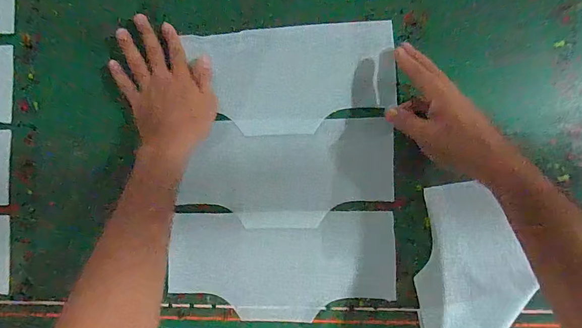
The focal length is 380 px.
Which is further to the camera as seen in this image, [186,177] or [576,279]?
[186,177]

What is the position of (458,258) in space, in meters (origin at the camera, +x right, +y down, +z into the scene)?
(0.204, 0.114, 0.460)

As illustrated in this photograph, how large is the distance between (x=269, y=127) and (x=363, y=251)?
197 mm

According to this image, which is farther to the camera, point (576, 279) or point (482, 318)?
point (482, 318)

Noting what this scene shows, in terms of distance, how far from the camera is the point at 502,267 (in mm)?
445

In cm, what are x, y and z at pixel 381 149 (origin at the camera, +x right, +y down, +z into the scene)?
(11.3, -1.8, 47.5)

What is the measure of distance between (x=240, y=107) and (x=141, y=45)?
0.150 meters

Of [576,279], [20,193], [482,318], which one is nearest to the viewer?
[576,279]

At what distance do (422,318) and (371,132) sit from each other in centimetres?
23.5

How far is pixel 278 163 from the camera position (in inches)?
19.28

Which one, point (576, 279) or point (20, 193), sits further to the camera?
point (20, 193)

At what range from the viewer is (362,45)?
476 millimetres

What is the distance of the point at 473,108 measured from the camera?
1.215 ft

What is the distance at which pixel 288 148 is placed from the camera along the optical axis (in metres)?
0.487

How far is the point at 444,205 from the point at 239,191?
0.254 m

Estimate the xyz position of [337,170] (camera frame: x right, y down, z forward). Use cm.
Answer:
(5.8, 0.9, 48.1)

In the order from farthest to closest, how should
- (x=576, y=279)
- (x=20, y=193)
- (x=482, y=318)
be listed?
1. (x=20, y=193)
2. (x=482, y=318)
3. (x=576, y=279)

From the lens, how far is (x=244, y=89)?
1.596 ft

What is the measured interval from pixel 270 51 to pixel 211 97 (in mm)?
96

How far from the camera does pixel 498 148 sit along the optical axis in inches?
13.88

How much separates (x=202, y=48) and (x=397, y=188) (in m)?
0.305

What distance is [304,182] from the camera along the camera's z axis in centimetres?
48.6

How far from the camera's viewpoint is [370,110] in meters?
0.473
